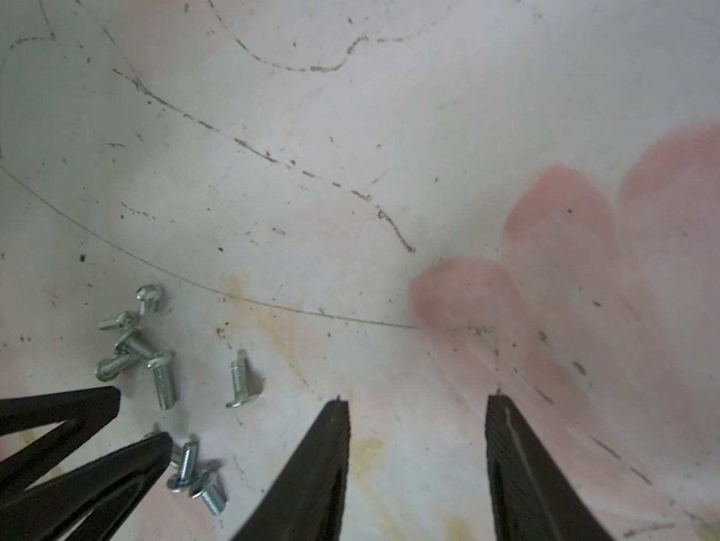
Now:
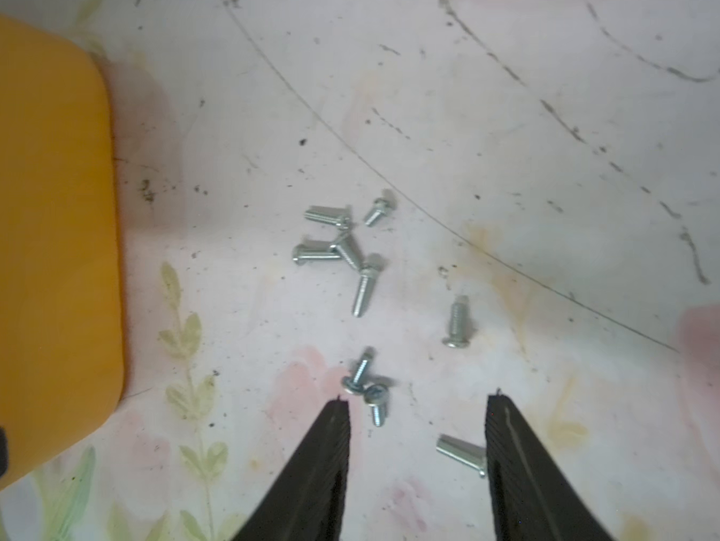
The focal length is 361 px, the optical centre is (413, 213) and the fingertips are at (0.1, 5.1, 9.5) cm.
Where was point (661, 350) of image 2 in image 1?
[406, 332]
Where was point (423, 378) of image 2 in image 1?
[242, 447]
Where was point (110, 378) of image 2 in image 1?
out of view
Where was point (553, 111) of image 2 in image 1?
[246, 145]
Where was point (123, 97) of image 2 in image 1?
out of view
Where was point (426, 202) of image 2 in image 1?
[187, 272]
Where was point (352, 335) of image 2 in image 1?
[175, 428]
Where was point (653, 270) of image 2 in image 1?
[370, 257]
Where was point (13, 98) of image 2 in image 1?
out of view
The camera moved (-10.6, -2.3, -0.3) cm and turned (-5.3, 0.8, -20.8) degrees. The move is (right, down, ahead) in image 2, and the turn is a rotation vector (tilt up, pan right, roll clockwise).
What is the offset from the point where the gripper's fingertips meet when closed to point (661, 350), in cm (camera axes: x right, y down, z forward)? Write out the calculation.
Match in image 1: (406, 332)
Lens distortion: small
Corrected for the turn = (406, 332) rotated by (5.3, -0.8, 20.8) degrees = (366, 286)
Parallax in x = 366 − 661 = -295 px
Pixels from centre = 366 − 413 = -47 px
Depth = (focal length × move right − pixels from centre × move ahead) ÷ parallax = (361 × (-10.6) − (-47) × (-0.3)) ÷ (-295) = (-3826.6 − 14.1) ÷ (-295) = -3840.7 ÷ (-295) = 13.0 cm
Right of the camera ≈ 9.0 cm
Down from the camera ≈ 4.6 cm
Offset = (right, down, depth) − fingertips = (9.0, 4.6, 13.0) − (0.1, 5.1, 9.5) = (8.9, -0.5, 3.5) cm
Is that point where the fingertips would close? no
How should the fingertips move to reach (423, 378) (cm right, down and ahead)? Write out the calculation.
Match in image 1: (242, 447)
Lens distortion: small
Corrected for the turn = (242, 447) rotated by (5.3, -0.8, 20.8) degrees = (180, 332)
Parallax in x = 180 − 423 = -243 px
Pixels from centre = 180 − 413 = -233 px
Depth = (focal length × move right − pixels from centre × move ahead) ÷ parallax = (361 × (-10.6) − (-233) × (-0.3)) ÷ (-243) = (-3826.6 − 69.9) ÷ (-243) = -3896.5 ÷ (-243) = 16.0 cm
Right of the camera ≈ 0.5 cm
Down from the camera ≈ 6.8 cm
Offset = (right, down, depth) − fingertips = (0.5, 6.8, 16.0) − (0.1, 5.1, 9.5) = (0.4, 1.7, 6.5) cm
Is that point where the fingertips would close? no
